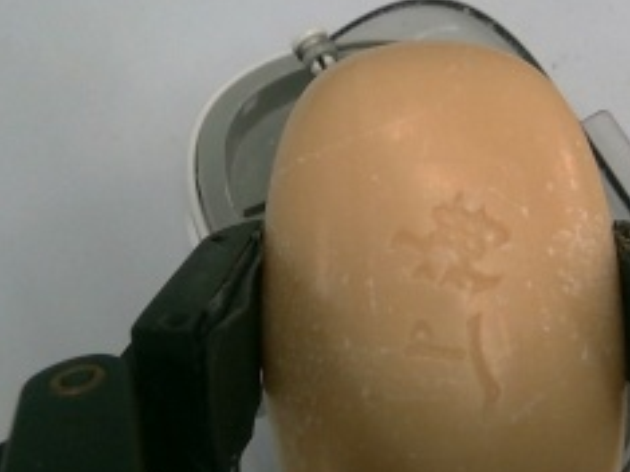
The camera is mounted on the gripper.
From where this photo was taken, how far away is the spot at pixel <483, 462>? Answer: Around 7.1 centimeters.
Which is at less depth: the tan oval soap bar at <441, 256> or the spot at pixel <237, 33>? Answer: The tan oval soap bar at <441, 256> is the nearer one.
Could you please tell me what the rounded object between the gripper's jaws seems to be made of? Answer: It looks like soap.
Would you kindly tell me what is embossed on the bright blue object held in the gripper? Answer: It's tan, not blue, with a flower-like mark.
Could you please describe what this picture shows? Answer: A dark gripper holds a tan, rounded bar with a flower-like imprint in front of a grey and clear object on a pale surface.
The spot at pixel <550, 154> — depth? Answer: Somewhere near 8.3 centimeters.
